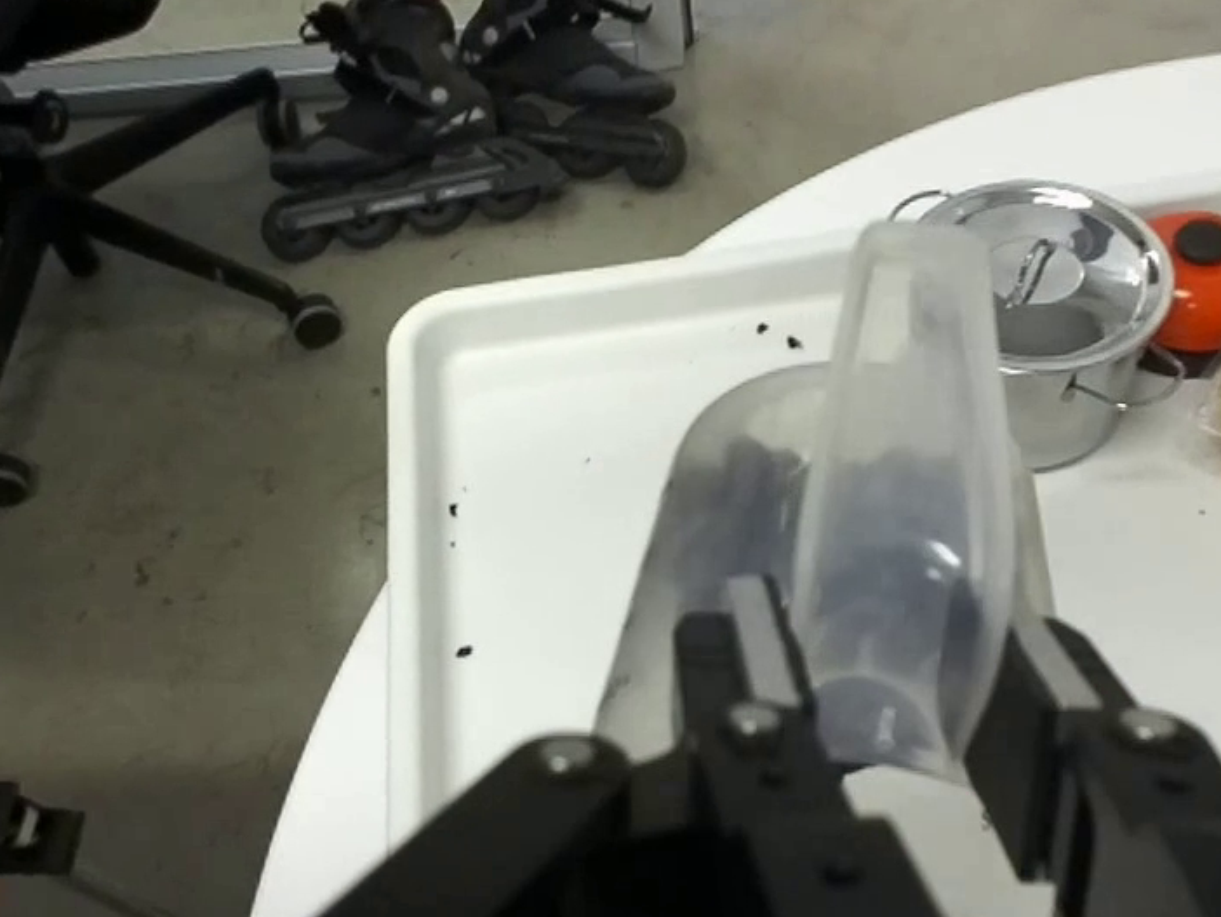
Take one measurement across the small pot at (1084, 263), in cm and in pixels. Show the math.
Physical size: about 9.7 cm
Opposite edges: (1020, 182), (1121, 415)
Size in pixels = sqrt((1121 - 1020)^2 + (415 - 182)^2) = 254 px
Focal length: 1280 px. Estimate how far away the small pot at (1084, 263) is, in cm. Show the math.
Distance from the camera = focal length * physical size / size in pixels = 1280 * 9.7 / 254 = 48.9 cm
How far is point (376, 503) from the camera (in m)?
1.431
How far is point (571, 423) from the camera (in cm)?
55.3
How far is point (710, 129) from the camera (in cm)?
168.1
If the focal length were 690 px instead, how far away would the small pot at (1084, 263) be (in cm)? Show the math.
Distance from the camera = focal length * physical size / size in pixels = 690 * 9.7 / 254 = 26.4 cm
